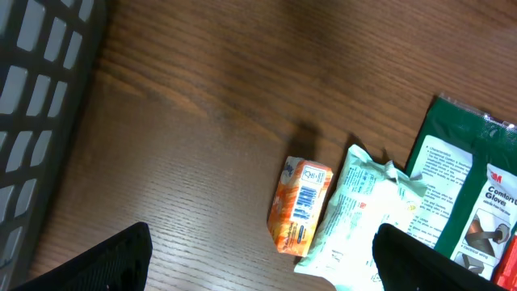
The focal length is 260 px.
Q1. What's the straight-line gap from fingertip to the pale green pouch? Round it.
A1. 7 inches

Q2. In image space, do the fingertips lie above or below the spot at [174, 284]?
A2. above

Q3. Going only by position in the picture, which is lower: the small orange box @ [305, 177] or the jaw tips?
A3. the jaw tips

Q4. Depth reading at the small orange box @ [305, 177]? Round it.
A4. 8 inches

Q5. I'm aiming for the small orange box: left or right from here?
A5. right

